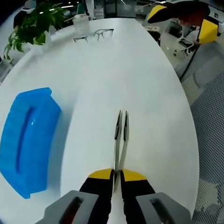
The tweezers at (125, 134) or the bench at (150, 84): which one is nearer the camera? the tweezers
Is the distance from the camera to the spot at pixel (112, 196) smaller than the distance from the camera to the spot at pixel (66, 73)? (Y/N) Y
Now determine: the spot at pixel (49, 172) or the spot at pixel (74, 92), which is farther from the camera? the spot at pixel (74, 92)
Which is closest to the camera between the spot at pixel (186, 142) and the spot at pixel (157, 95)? the spot at pixel (186, 142)
